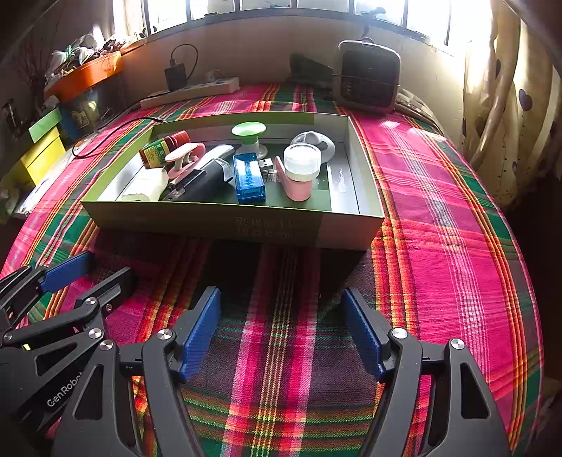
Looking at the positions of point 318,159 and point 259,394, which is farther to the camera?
point 318,159

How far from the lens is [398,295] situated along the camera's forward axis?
120mm

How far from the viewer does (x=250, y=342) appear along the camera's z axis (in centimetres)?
10.7

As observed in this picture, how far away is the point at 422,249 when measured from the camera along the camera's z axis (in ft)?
0.463

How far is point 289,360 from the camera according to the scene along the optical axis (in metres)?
0.101

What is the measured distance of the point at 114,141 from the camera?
0.291 m

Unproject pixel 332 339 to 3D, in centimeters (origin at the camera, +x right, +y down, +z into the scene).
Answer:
(2.9, 5.7, 10.7)

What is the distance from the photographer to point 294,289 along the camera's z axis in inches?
4.98

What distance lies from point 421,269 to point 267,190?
0.137 metres

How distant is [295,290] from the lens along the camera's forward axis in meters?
0.126

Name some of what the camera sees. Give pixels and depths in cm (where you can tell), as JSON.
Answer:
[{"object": "curtain", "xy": [509, 123]}, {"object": "dark heater", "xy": [369, 77], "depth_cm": 26.7}, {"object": "green-topped stand", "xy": [249, 135], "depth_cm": 18.0}, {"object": "shallow green box", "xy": [228, 220], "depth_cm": 12.9}, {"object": "orange tray", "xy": [88, 74]}, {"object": "blue USB stick", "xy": [248, 178], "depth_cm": 16.4}]

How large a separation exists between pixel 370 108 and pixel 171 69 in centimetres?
45.3

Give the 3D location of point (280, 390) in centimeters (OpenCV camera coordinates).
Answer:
(0.0, 7.9, 9.1)

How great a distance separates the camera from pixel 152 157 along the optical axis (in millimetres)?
182

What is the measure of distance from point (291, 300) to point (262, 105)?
1.028 feet

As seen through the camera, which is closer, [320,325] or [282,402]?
[282,402]

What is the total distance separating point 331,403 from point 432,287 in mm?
101

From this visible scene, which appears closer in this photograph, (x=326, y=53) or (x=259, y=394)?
(x=259, y=394)
